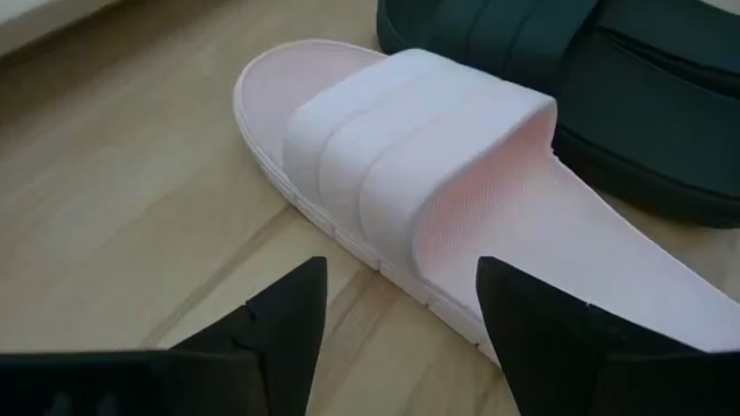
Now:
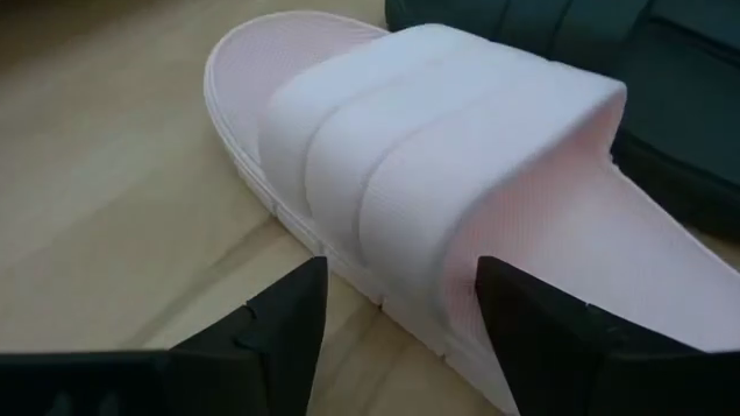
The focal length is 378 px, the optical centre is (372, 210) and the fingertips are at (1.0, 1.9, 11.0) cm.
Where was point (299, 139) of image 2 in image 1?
[314, 150]
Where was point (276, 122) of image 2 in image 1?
[296, 137]
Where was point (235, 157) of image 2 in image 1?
[262, 163]
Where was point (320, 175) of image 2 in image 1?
[330, 176]
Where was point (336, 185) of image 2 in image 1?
[342, 183]
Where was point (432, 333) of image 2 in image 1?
[416, 288]
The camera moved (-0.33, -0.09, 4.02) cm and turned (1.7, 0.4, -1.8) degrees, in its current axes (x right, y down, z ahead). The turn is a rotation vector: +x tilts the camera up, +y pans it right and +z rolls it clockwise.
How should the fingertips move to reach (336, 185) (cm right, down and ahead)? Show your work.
Same point in image 1: (342, 183)
Lens distortion: small
With the camera's turn undone = (342, 183) rotated by (-1.7, -0.4, 1.8) degrees = (340, 193)
Parallax in y = 193 - 185 = 8 px, too small to triangulate
Depth: about 10.0 cm
Right of the camera = (x - centre x) * depth / focal length = (336 - 372) * 10.0 / 378 = -1.0 cm
Down from the camera = (y - centre y) * depth / focal length = (185 - 210) * 10.0 / 378 = -0.7 cm
From the fingertips = (right, down, depth) - fingertips = (-1.0, -0.7, 10.0) - (1.0, 1.9, 11.0) = (-2.0, -2.6, -1.0) cm
Between the fingers? no
